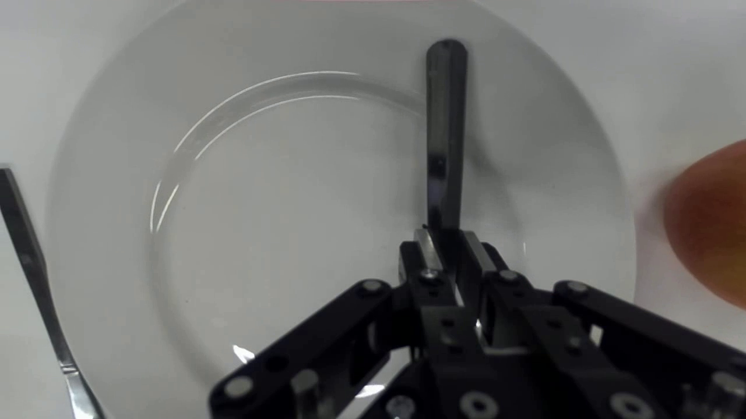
For a two-finger grasp, how wide is the fork? No need to be exact.
Answer:
16 millimetres
So how far away from us is the fork in this picture? No need to be exact.
Answer:
168 millimetres
How long is the fork in actual size? No need to be exact.
Answer:
78 millimetres
Let me know the depth of the white plate. No need to be exact.
Answer:
192 millimetres
